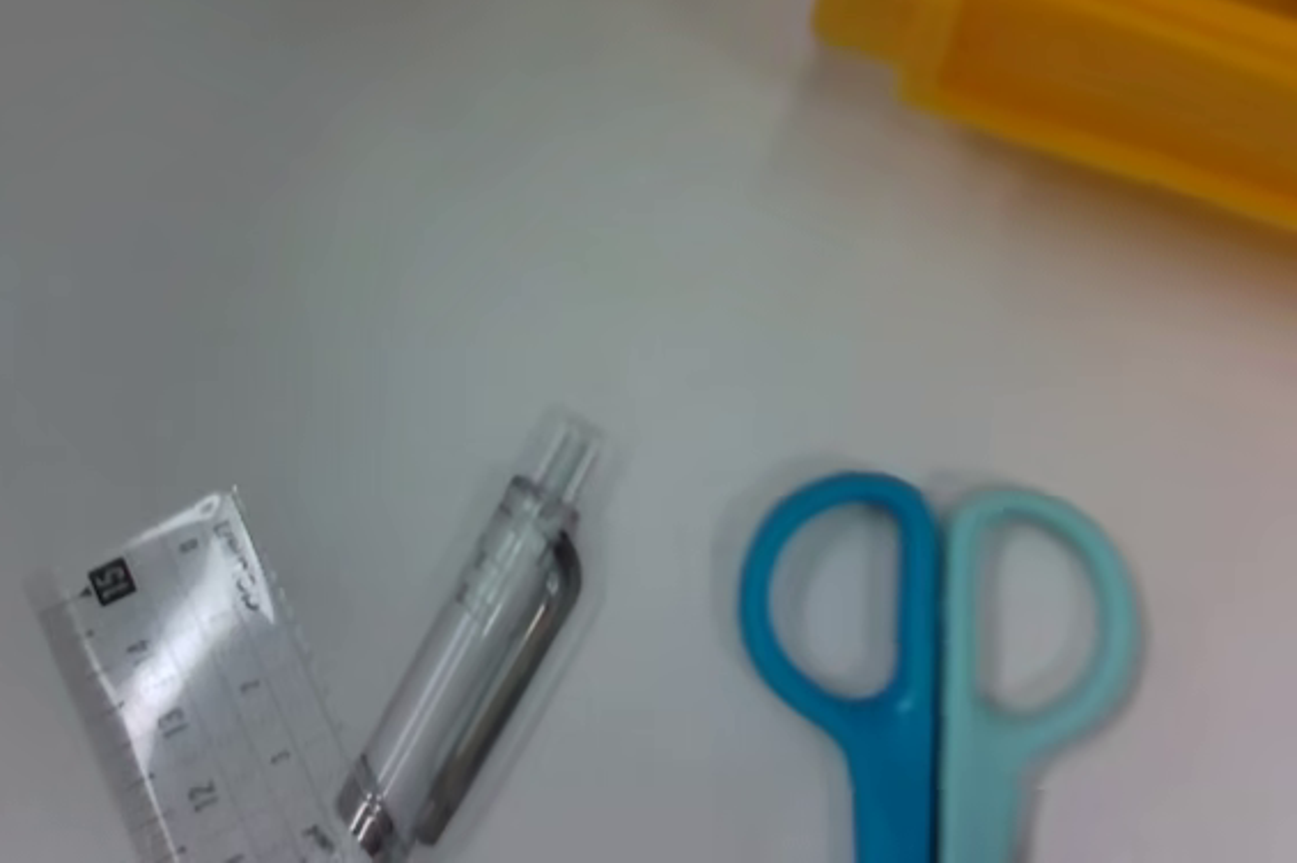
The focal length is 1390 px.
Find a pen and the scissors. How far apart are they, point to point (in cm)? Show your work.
Pen: at (494, 632), depth ≈ 18.9 cm
Scissors: at (942, 760), depth ≈ 18.5 cm
Offset in the image plane ≈ 6.2 cm
Depth offset = 18.9 − 18.5 = 0.4 cm
Straight-line distance = √(offset in the image plane² + depth offset²) = √(6.2² + 0.4²) = 6.2 cm
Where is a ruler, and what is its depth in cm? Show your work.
Location: (182, 655)
Edges: (99, 758), (311, 669)
Size in pixels = √((311 − 99)² + (758 − 669)²) = 230 px
Real size ≈ 3.1 cm
Depth = focal length × real size / size in pixels = 1390 × 3.1 / 230 = 18.7 cm
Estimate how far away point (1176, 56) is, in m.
0.150
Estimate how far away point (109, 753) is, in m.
0.188
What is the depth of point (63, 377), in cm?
20.6
